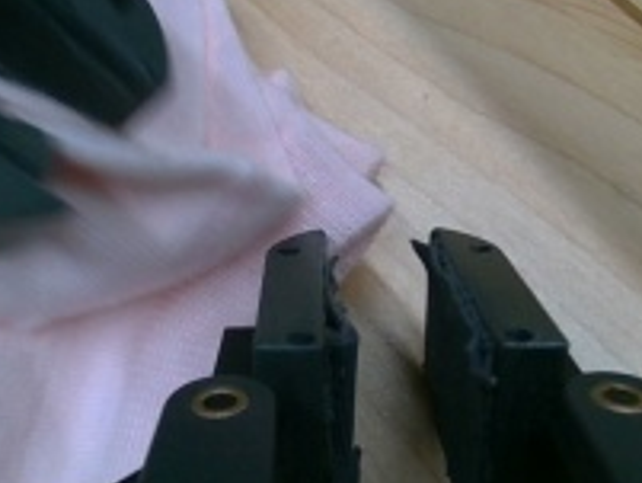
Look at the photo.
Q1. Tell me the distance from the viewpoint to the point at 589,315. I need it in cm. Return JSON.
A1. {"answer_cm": 11.4}

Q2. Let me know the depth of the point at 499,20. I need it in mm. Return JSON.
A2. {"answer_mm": 147}

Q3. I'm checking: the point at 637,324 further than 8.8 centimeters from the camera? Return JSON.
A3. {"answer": true}

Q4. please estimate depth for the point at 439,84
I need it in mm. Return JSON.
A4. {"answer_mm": 139}

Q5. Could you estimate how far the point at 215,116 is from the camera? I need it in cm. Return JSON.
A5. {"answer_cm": 11.4}

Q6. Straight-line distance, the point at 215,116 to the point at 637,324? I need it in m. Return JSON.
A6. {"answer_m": 0.077}

